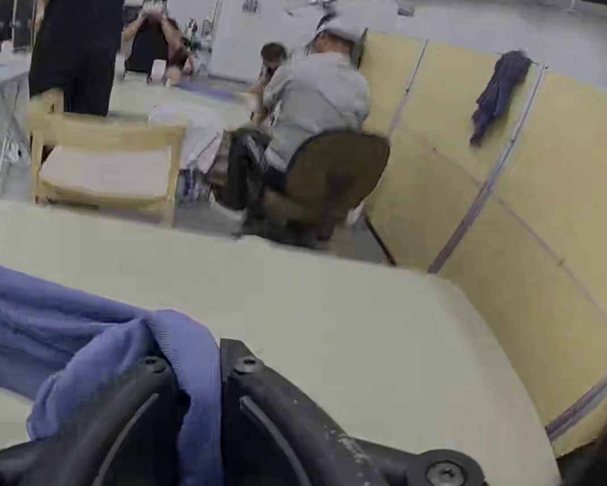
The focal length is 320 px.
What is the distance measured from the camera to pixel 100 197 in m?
0.866

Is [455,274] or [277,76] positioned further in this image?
[455,274]

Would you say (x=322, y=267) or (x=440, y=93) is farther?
(x=440, y=93)

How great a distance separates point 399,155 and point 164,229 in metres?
1.704

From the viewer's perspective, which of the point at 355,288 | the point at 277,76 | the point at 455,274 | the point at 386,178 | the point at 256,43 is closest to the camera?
the point at 355,288

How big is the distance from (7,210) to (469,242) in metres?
1.794

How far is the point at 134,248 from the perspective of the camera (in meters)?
0.681

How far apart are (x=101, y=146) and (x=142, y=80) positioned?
1797 mm

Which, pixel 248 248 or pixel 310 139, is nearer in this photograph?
pixel 248 248

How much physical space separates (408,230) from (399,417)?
1.418 metres

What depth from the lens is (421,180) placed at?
1.840 m

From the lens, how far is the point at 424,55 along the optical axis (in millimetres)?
1866

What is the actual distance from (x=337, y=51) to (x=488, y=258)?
110.3cm

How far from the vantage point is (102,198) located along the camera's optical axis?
2.867 feet

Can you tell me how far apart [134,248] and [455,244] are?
4.758ft

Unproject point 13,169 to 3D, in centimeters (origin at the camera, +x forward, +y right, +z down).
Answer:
(133.9, -170.5, -41.2)

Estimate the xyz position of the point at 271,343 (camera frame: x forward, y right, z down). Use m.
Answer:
(0.632, -0.056, 0.201)

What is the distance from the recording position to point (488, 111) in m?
1.344

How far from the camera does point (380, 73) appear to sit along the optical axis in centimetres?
233.2

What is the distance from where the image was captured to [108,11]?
32.15 inches

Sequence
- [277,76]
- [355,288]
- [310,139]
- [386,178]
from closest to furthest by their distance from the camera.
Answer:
[355,288] < [310,139] < [277,76] < [386,178]

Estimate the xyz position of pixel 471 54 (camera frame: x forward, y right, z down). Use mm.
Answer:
(1494, 1019, -974)

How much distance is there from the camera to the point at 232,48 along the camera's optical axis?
511.0cm
